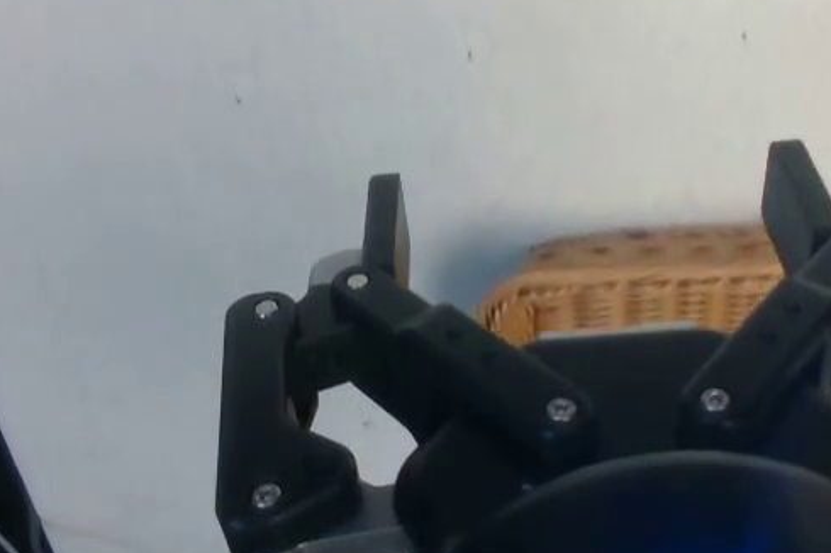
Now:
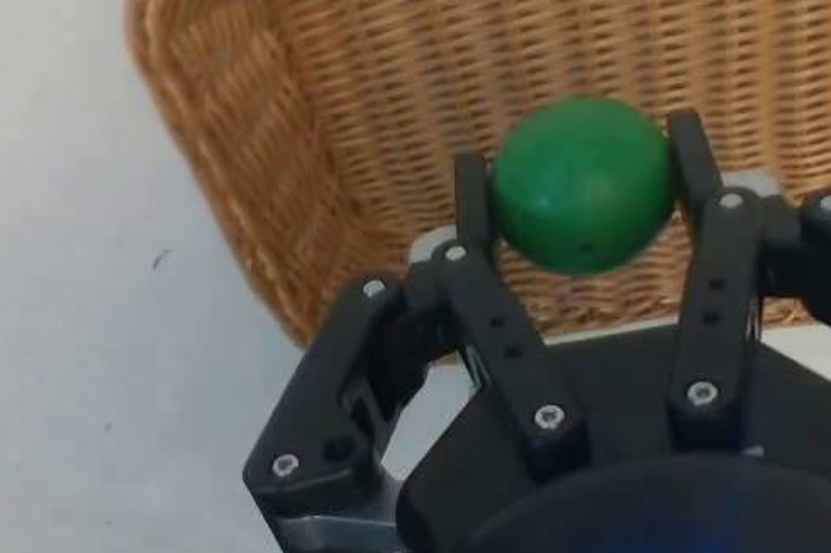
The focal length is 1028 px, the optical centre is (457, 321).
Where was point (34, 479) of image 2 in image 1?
out of view
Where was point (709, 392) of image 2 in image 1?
moved
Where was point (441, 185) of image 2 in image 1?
hidden
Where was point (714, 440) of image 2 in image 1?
on the gripper
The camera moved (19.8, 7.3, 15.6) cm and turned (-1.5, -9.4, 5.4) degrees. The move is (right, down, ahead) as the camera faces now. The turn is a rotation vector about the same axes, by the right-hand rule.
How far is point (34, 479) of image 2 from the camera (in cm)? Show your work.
Same point in image 1: out of view, so can't triangulate
Estimated depth ≈ 60.2 cm
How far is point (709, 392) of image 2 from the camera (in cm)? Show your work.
Same point in image 1: it moved, so can't triangulate
Estimated depth ≈ 13.6 cm
